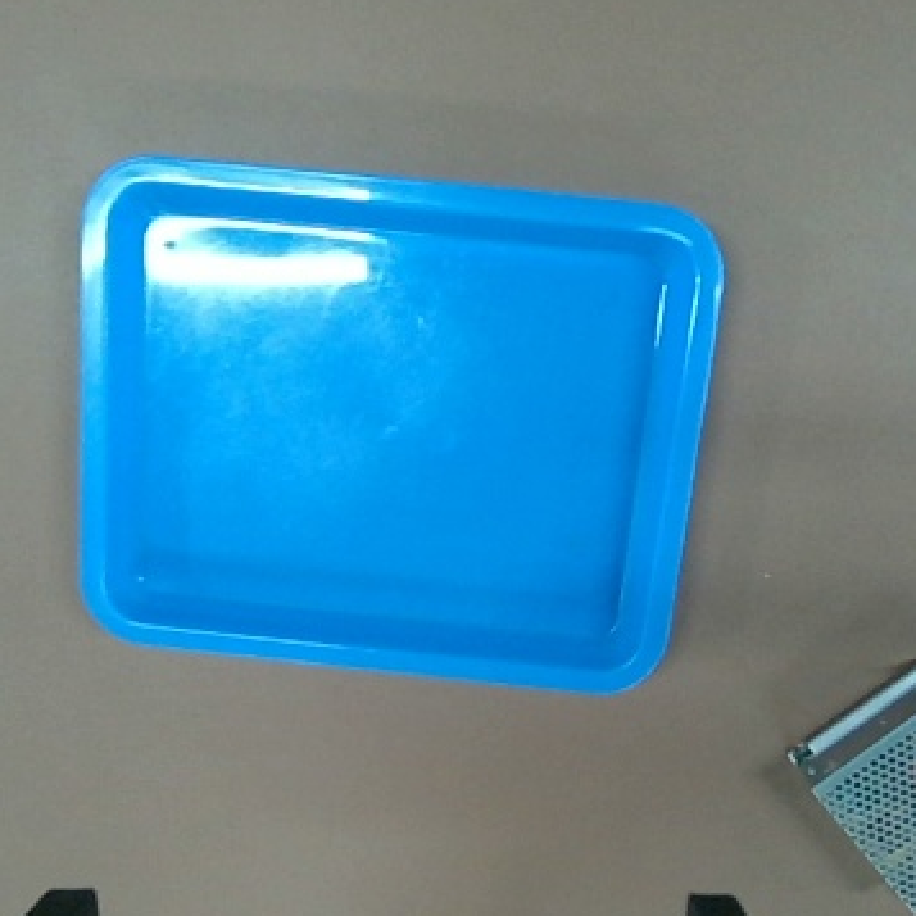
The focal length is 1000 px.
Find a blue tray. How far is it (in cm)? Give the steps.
Pixel: (391, 414)
Edges: (84, 393), (694, 455)
Span in the image = √((694 − 84)² + (455 − 393)²) = 613 px
True span ≈ 33.2 cm
Depth = focal length × true span ÷ span in the image = 1000 × 33.2 ÷ 613 = 54.2 cm
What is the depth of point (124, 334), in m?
0.543
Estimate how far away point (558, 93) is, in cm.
52.1
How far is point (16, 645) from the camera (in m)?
0.605
